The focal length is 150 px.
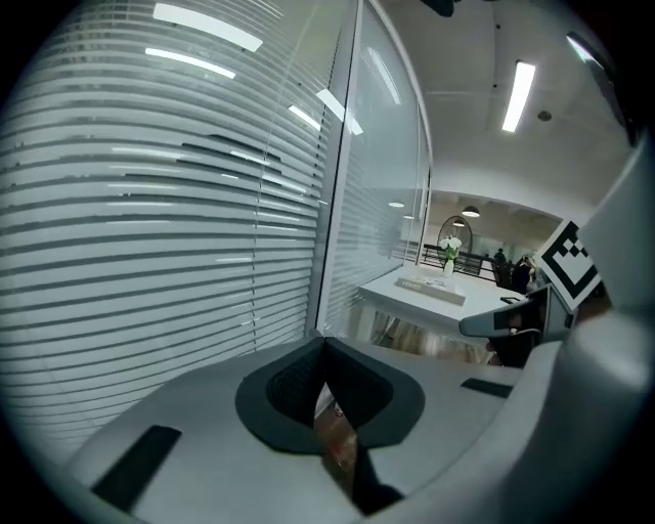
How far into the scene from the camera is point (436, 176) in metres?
2.246

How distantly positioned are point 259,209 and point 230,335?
209mm

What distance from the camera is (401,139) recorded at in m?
0.626

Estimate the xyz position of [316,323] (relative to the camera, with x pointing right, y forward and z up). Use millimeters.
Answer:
(-22, 359, -150)

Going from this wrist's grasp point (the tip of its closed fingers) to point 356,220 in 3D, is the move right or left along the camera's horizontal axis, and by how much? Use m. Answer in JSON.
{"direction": "right", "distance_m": 0.080}

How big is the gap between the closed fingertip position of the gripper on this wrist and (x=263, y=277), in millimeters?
184

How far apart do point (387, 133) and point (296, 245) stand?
59.8 cm

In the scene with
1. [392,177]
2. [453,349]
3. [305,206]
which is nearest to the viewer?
[305,206]

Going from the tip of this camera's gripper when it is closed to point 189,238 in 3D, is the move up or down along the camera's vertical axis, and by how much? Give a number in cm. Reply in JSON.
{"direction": "up", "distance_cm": 8.2}

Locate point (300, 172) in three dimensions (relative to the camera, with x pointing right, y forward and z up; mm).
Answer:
(-47, 258, 165)

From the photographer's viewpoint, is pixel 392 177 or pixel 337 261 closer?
pixel 337 261

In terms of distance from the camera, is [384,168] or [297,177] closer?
[297,177]

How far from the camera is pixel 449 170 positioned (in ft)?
6.791

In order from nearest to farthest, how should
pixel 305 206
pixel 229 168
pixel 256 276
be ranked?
pixel 229 168 < pixel 256 276 < pixel 305 206

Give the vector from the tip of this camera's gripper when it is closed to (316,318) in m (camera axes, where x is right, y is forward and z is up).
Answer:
(-0.030, 0.248, -0.083)

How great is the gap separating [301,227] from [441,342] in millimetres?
1782

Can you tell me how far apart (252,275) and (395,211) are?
0.722 meters

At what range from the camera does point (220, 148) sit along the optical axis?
0.149 meters

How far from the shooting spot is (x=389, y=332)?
1.368 meters

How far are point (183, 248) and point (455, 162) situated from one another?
3528mm

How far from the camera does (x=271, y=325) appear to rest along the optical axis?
0.933ft

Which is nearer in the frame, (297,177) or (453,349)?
(297,177)

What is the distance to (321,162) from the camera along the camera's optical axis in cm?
29.0

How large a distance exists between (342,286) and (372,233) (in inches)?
8.80

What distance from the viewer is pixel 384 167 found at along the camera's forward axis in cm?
51.0

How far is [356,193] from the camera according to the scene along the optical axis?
15.74 inches

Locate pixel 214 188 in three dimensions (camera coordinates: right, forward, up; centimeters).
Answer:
(-14.2, 16.1, 9.4)
